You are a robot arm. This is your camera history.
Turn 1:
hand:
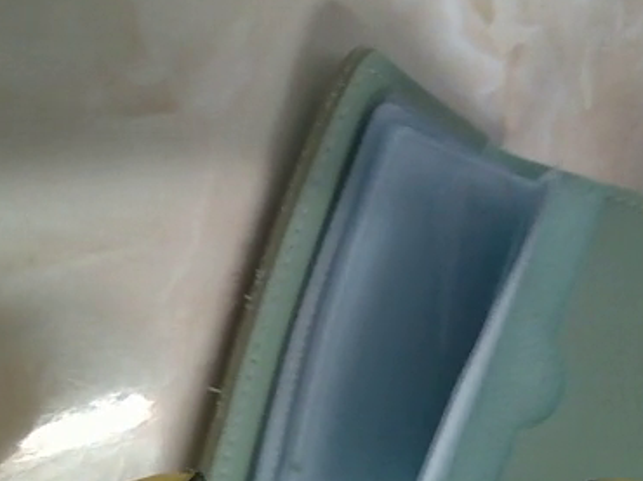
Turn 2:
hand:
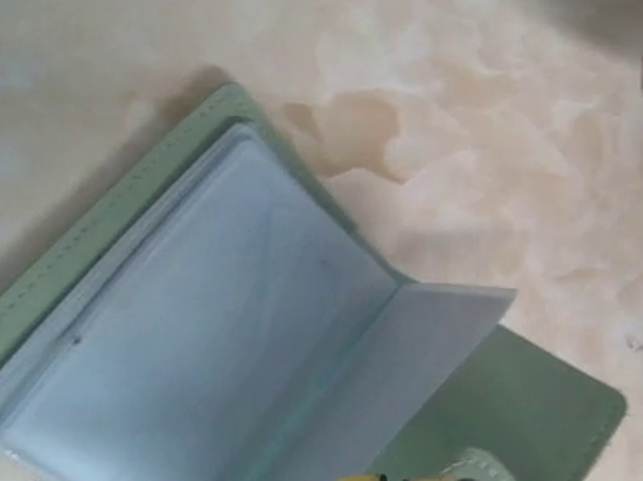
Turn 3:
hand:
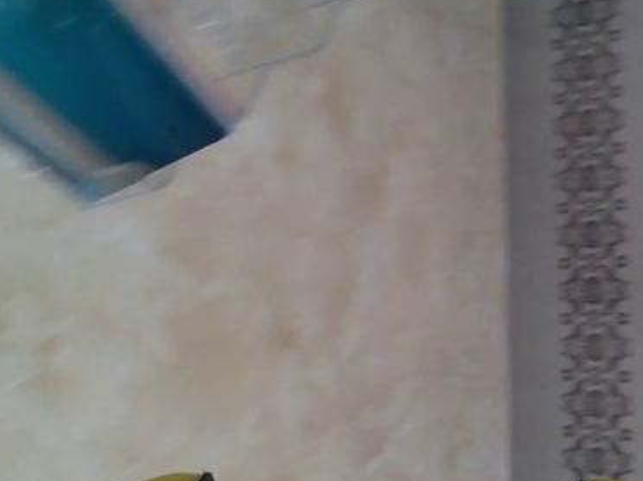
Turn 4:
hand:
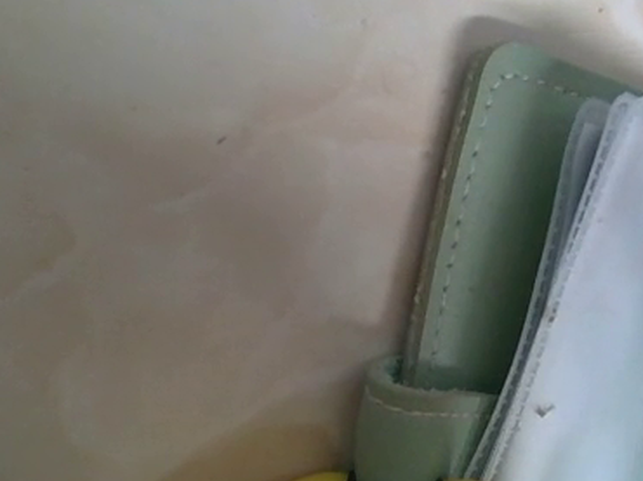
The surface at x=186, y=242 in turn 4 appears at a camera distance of 0.08 metres.
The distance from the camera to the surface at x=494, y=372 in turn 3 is 0.61 metres.
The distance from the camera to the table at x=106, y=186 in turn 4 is 0.07 metres.
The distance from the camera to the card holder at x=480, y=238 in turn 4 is 0.09 metres.
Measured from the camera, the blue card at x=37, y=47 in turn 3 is 0.18 metres away.
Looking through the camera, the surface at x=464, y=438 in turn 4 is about 0.09 metres away.
